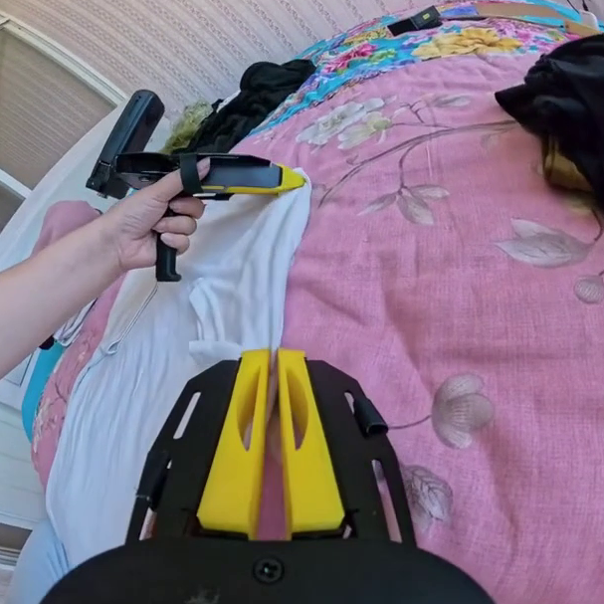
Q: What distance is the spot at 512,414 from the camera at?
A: 8.3 cm
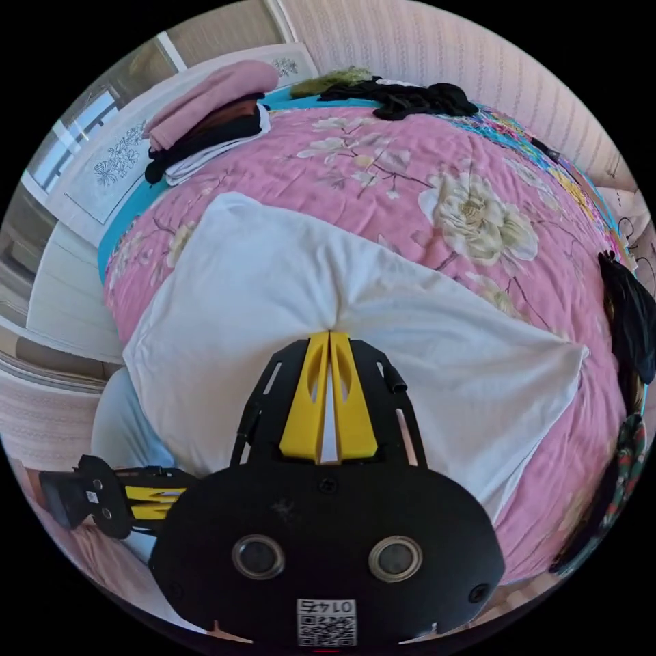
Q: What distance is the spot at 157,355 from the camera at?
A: 14.9 cm
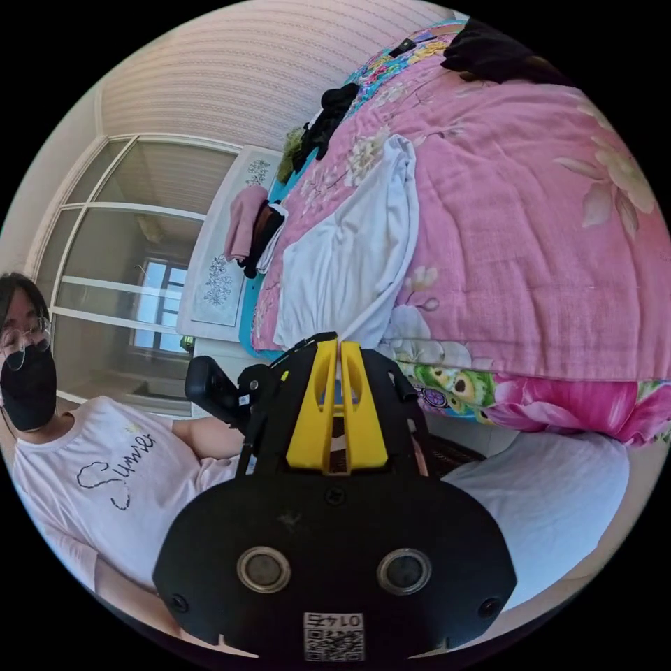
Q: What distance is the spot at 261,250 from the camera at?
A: 66.7 cm
